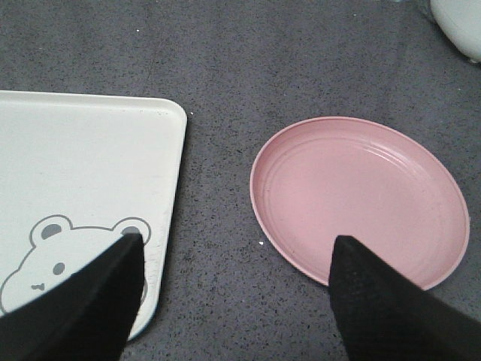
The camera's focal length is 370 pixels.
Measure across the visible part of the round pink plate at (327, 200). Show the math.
Actual size ≈ 19.5 cm
Opposite edges: (251, 197), (466, 206)
Apparent size = sqrt((466 - 251)^2 + (206 - 197)^2) = 215 px
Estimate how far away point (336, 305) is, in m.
0.11
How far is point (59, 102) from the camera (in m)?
0.43
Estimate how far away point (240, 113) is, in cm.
44.5
